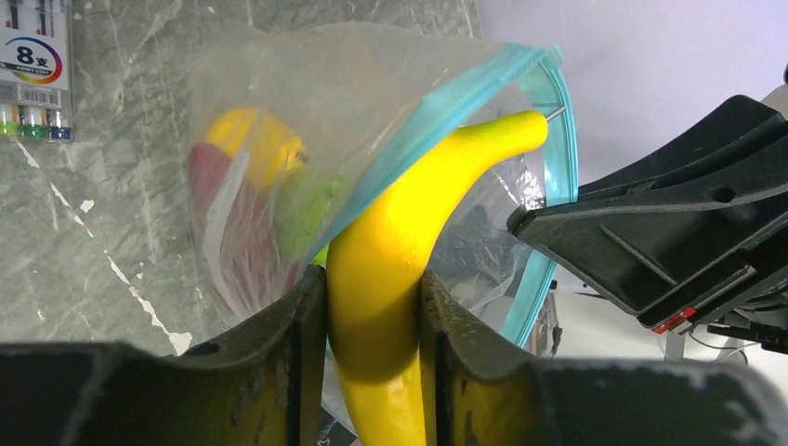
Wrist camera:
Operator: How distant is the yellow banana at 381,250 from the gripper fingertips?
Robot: 3.1 centimeters
